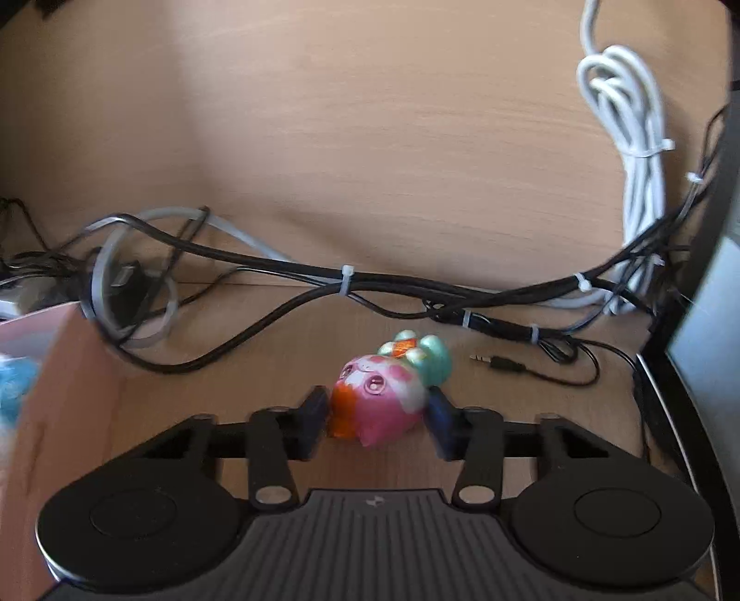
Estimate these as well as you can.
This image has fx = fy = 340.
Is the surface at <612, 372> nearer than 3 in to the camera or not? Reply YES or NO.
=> NO
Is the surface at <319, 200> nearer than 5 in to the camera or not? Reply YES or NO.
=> NO
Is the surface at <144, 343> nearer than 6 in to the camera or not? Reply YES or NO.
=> NO
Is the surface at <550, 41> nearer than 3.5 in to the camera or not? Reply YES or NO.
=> NO
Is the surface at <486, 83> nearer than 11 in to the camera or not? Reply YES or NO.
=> YES
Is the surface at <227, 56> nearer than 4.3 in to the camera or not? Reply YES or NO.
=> NO
